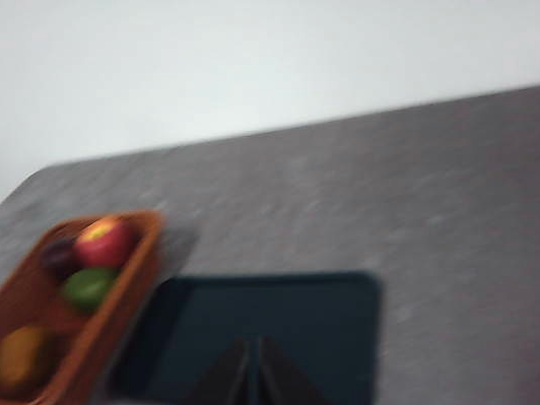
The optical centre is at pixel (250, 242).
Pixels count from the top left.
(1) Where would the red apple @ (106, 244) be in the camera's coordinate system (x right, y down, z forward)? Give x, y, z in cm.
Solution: [-17.2, 0.2, 54.5]
